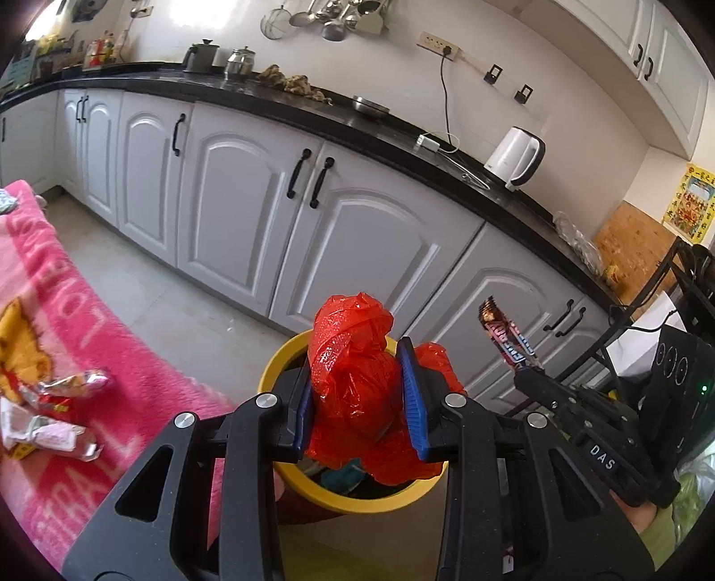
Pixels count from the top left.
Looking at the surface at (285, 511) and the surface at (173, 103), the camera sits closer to the surface at (285, 511).
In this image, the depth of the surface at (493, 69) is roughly 71.3 centimetres.
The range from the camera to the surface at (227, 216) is 70.2 centimetres.
